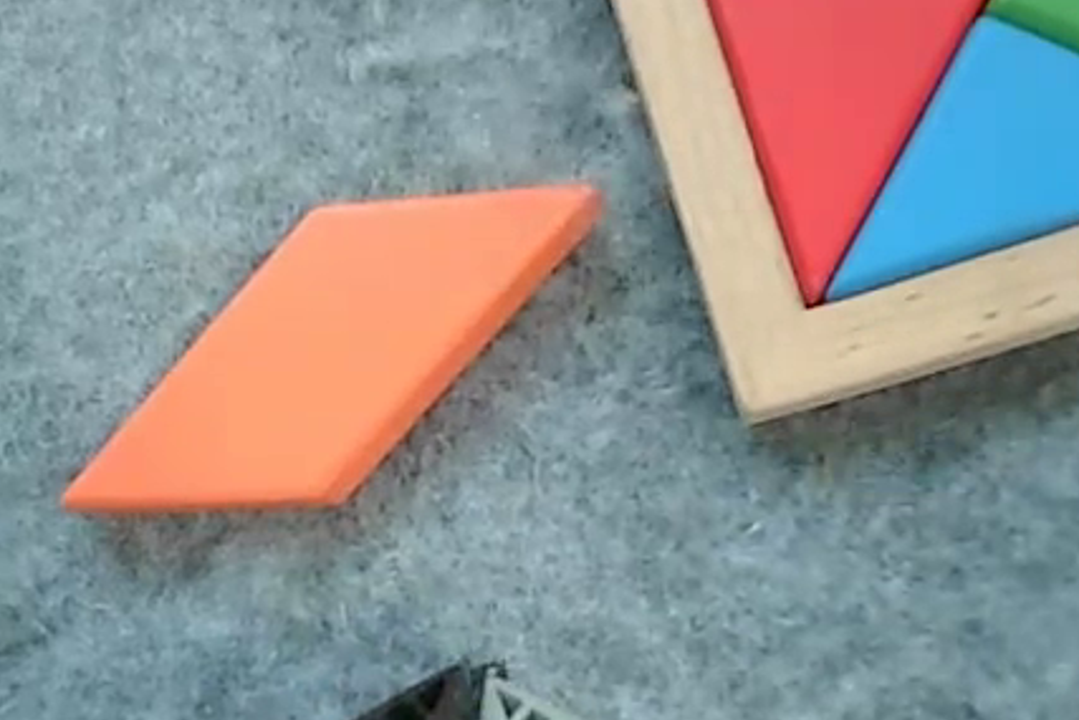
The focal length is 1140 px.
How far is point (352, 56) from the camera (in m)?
0.144
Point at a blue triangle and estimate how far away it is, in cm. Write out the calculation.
Position in the image: (1042, 140)
Opposite edges: (995, 20), (1059, 228)
Apparent size = √((1059 − 995)² + (228 − 20)²) = 218 px
Physical size ≈ 2.3 cm
Depth = focal length × physical size / apparent size = 1140 × 2.3 / 218 = 12.0 cm
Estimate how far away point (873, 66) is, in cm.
12.3
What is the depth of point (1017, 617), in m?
0.125
